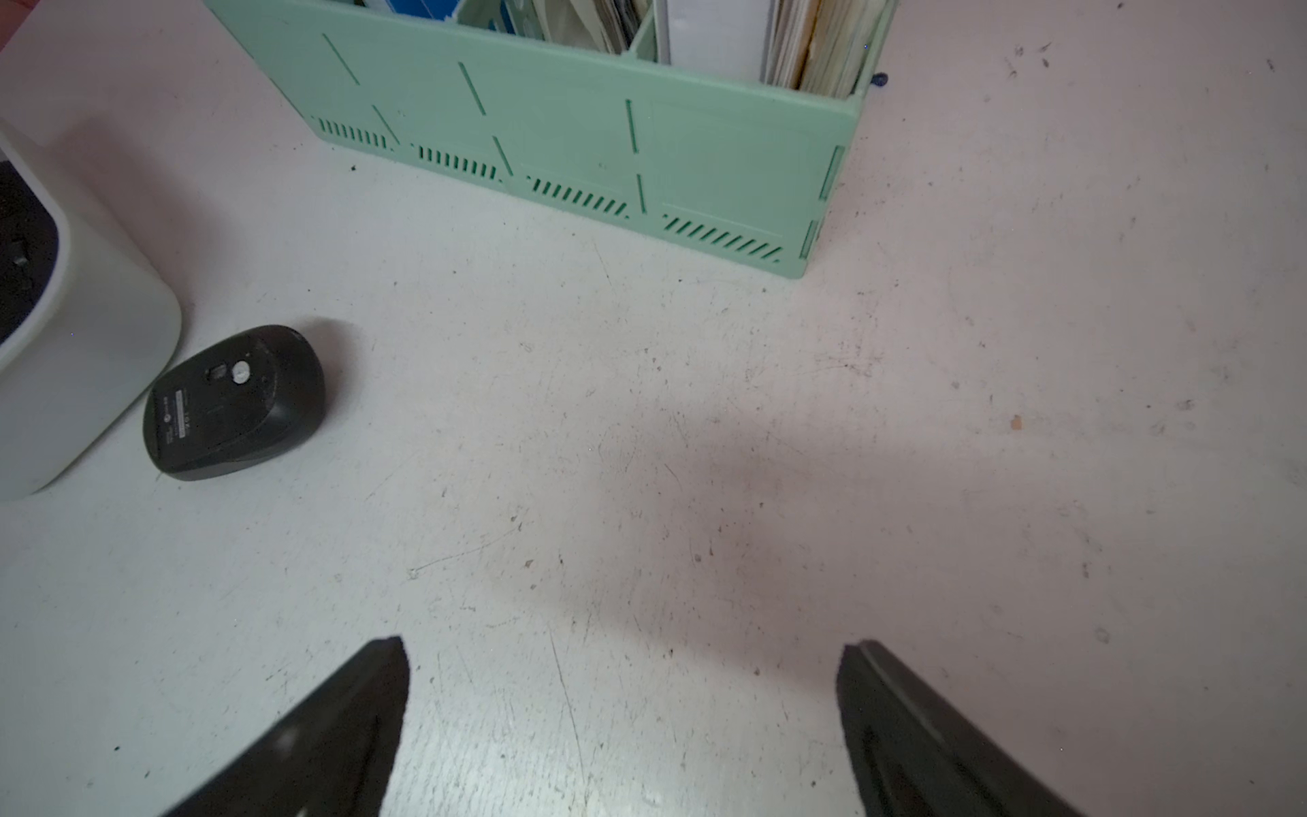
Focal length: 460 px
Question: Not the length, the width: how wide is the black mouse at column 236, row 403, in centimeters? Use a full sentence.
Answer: The estimated width of the black mouse at column 236, row 403 is 6.0 cm.

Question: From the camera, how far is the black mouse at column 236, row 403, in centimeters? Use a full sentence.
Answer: The depth of the black mouse at column 236, row 403 is 21.9 cm.

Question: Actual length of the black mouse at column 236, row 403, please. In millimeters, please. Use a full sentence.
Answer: Based on the photo, the length of the black mouse at column 236, row 403 is estimated at 93 mm.

